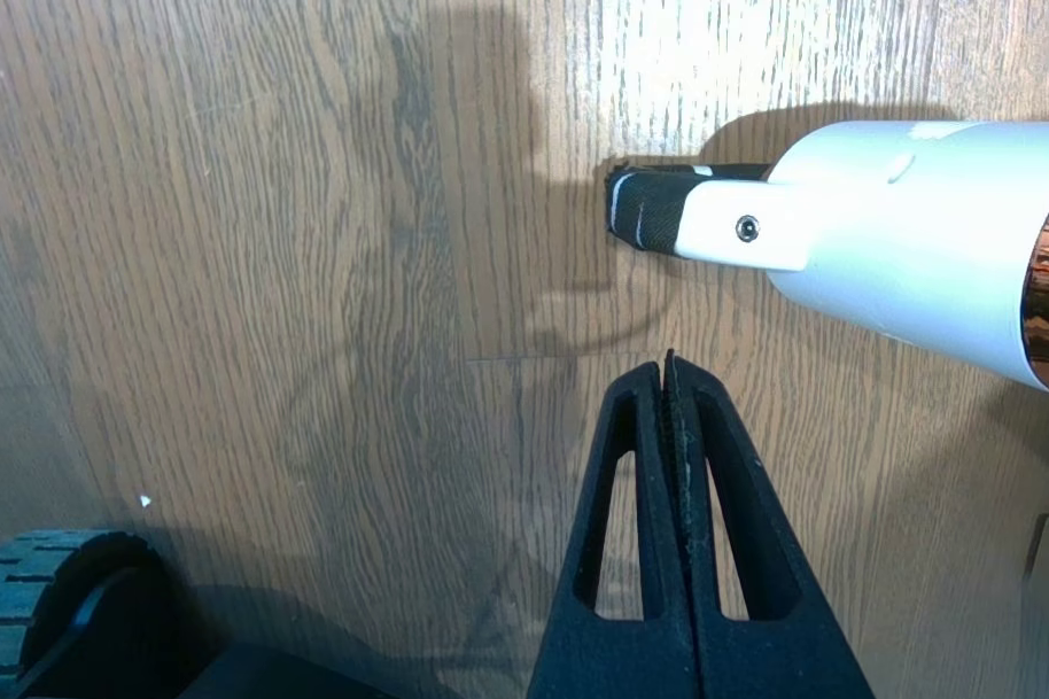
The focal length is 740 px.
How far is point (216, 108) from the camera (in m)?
0.377
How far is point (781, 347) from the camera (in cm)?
42.6
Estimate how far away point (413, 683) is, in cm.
52.9
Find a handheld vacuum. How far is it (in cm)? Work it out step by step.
Pixel: (899, 242)
Opposite edges: (962, 361), (1024, 122)
Apparent size = √((1024 - 962)² + (361 - 122)²) = 247 px
Actual size ≈ 7.0 cm
Depth = focal length · actual size / apparent size = 740 · 7.0 / 247 = 21.0 cm
